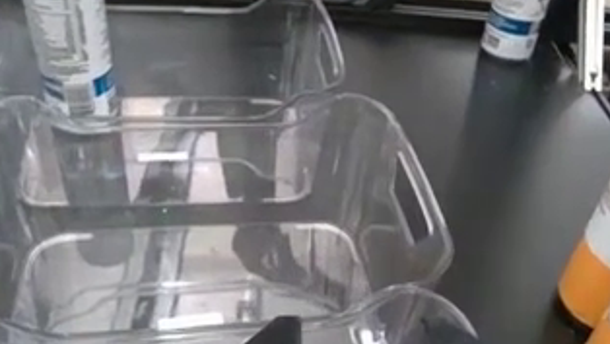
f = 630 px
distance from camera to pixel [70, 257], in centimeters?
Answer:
43.2 cm.
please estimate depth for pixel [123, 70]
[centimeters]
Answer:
62.3 cm.
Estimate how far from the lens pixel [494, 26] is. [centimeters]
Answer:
69.5 cm.
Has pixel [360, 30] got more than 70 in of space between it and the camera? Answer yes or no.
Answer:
No.
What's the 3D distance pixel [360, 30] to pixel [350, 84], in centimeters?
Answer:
12.3 cm.
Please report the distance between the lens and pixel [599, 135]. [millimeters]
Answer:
604 mm.
